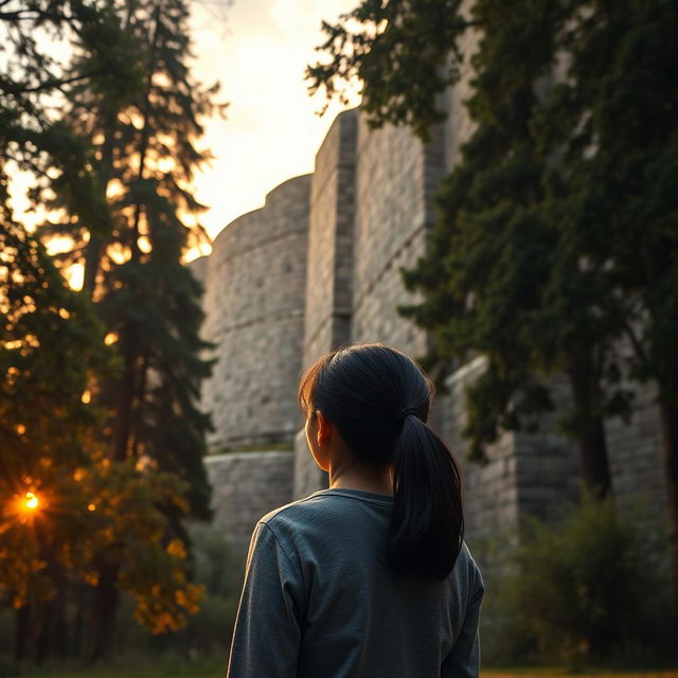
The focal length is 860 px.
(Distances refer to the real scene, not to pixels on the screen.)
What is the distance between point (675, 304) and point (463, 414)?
351 inches

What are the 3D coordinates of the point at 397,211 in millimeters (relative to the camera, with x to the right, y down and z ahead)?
(1534, -3331, 22531)

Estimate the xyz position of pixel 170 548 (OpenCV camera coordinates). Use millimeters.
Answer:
(-2038, 2524, 10414)

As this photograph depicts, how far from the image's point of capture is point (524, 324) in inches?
373

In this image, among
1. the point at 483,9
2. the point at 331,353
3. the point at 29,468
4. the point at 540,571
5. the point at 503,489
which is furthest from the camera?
the point at 503,489

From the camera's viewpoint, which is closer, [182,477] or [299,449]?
[182,477]

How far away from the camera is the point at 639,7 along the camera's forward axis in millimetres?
8789

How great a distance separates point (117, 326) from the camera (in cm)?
1638

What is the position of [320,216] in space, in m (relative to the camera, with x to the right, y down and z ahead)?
(-0.68, -4.52, 31.88)

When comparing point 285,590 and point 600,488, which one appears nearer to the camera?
point 285,590

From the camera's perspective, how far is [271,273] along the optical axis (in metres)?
35.8

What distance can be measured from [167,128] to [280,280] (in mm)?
18317

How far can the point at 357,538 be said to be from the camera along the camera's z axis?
153 centimetres

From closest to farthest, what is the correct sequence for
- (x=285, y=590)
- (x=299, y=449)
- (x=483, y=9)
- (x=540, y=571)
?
(x=285, y=590), (x=483, y=9), (x=540, y=571), (x=299, y=449)

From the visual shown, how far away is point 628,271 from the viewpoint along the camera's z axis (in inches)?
421

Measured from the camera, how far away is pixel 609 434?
13422mm

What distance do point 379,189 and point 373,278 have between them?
2665mm

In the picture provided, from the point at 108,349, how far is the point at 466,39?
48.3 ft

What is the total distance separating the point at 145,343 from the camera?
16562 millimetres

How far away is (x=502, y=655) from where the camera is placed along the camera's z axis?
12234 millimetres

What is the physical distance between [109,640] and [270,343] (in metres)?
20.2

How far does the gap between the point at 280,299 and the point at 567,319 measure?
26402 mm

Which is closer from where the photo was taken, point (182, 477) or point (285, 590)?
point (285, 590)
